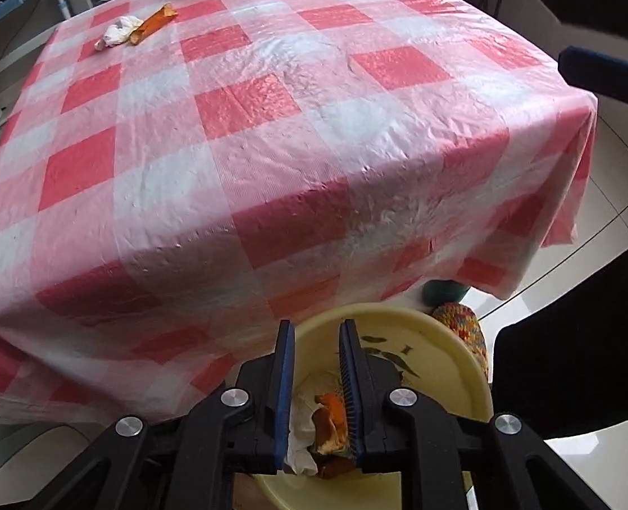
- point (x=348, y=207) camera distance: 17 centimetres
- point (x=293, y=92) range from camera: 19 centimetres
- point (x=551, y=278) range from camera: 60 centimetres
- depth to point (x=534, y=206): 29 centimetres
